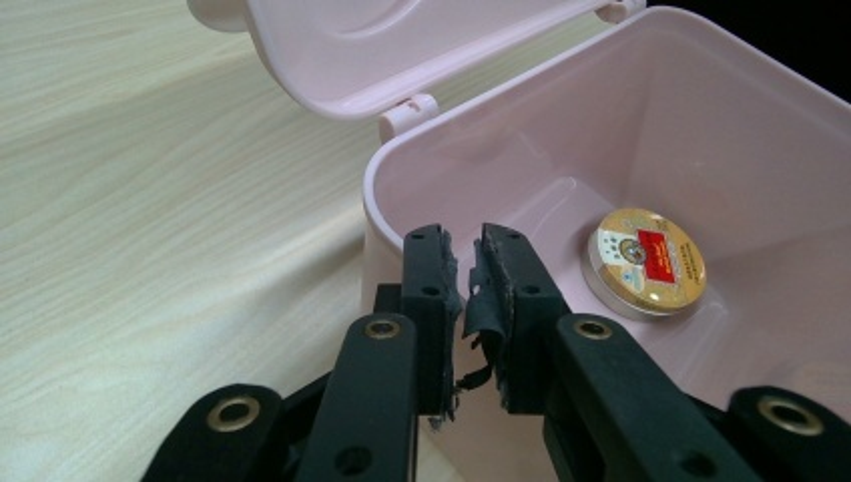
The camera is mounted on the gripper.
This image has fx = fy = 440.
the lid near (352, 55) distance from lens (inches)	5.0
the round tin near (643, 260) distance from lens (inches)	10.2
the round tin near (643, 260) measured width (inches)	2.6
